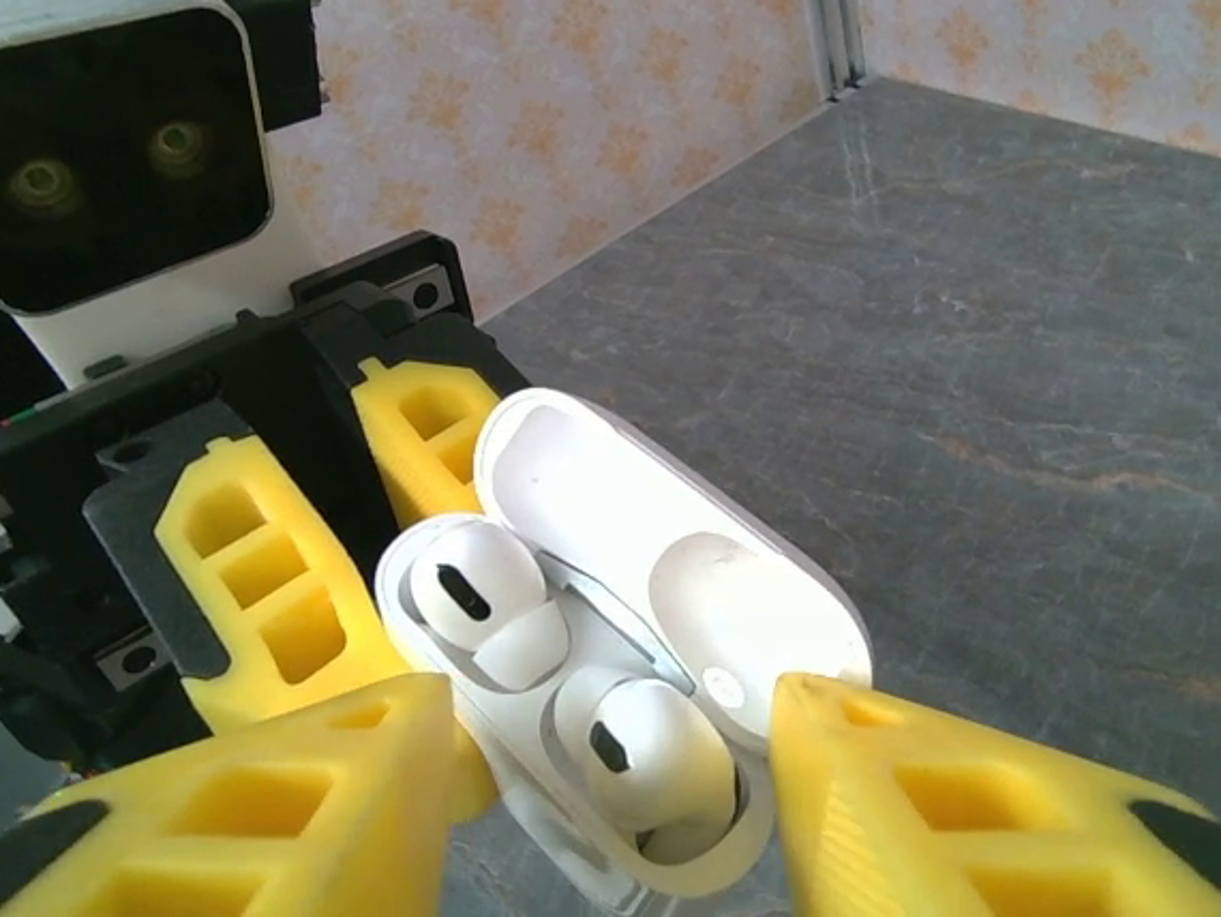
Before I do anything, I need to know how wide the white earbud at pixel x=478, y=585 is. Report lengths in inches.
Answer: 0.5 inches
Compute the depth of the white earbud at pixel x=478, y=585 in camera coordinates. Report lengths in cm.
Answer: 10.2 centimeters
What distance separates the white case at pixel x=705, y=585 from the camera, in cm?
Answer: 10.2 centimeters
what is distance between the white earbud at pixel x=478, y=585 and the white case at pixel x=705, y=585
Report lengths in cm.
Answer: 2.8 centimeters
